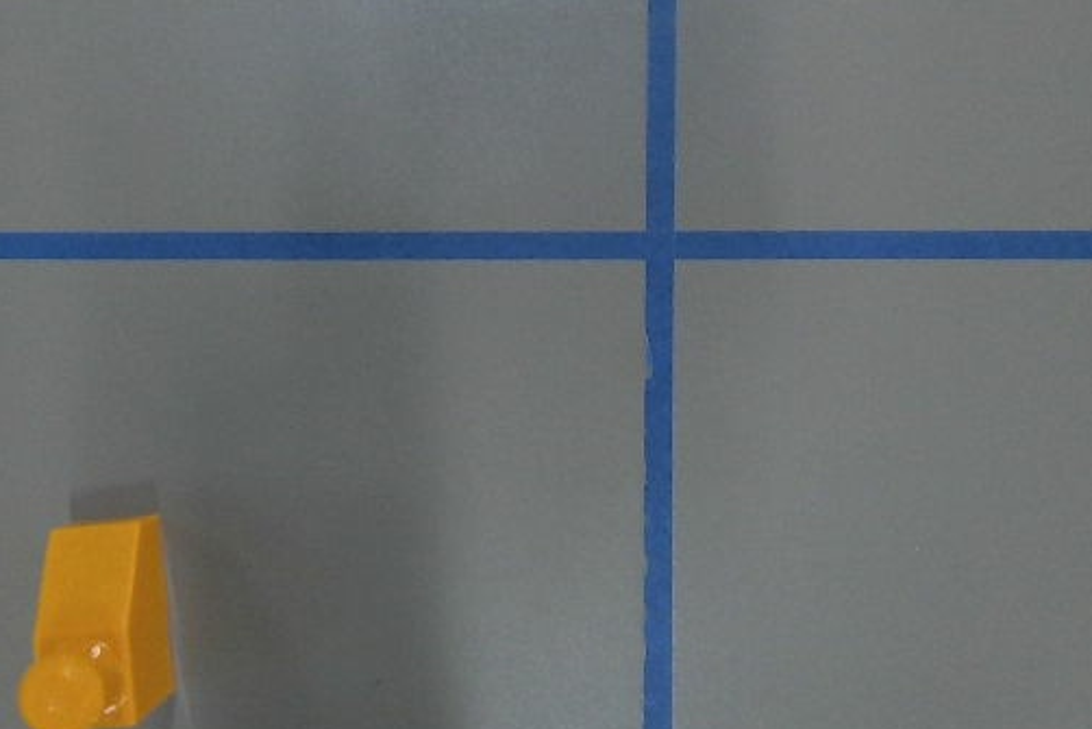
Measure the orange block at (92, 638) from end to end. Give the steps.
Physical size ≈ 6.5 cm
Edges: (83, 526), (100, 727)
Size in the image = sqrt((100 - 83)^2 + (727 - 526)^2) = 202 px
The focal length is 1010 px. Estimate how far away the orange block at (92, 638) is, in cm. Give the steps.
Depth = focal length * physical size / size in the image = 1010 * 6.5 / 202 = 32.5 cm
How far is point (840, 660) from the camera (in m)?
0.344
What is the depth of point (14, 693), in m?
0.354
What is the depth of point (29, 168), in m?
0.356
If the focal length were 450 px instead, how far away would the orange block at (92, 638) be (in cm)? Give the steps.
Depth = focal length * physical size / size in the image = 450 * 6.5 / 202 = 14.5 cm
